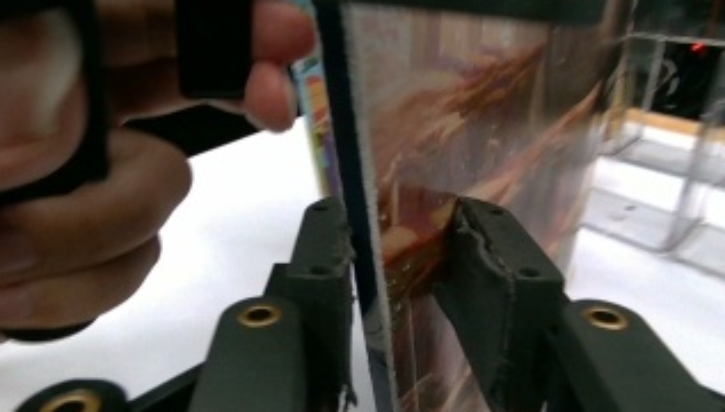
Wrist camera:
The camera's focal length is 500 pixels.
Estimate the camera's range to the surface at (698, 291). 10.3 inches
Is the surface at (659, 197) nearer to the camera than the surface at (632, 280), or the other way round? The surface at (632, 280)
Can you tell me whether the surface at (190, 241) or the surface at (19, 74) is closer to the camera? The surface at (19, 74)
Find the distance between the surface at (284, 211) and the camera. 14.7 inches
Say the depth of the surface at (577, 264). 11.4 inches
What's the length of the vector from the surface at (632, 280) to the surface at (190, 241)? 11.1 inches
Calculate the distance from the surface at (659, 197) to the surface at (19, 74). 14.5 inches
